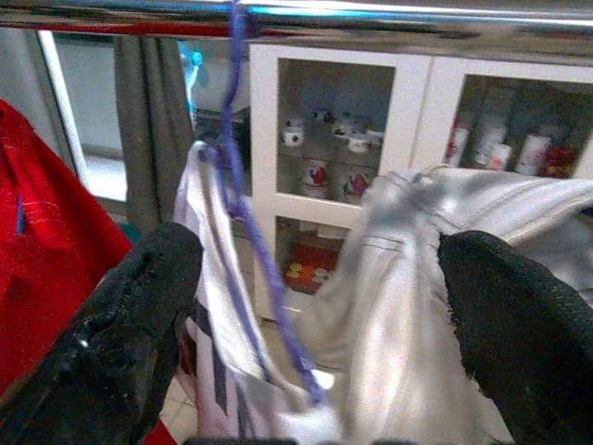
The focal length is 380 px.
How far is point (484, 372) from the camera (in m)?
0.084
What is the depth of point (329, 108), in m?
0.830
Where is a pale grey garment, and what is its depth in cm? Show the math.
Pixel: (153, 115)
Edge pixels: (121, 135), (190, 129)
Apparent size = sqrt((190 - 121)^2 + (135 - 129)^2) = 69 px
Physical size ≈ 22.0 cm
Distance = focal length * physical size / apparent size = 380 * 22.0 / 69 = 121.2 cm
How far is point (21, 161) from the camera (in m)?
0.301
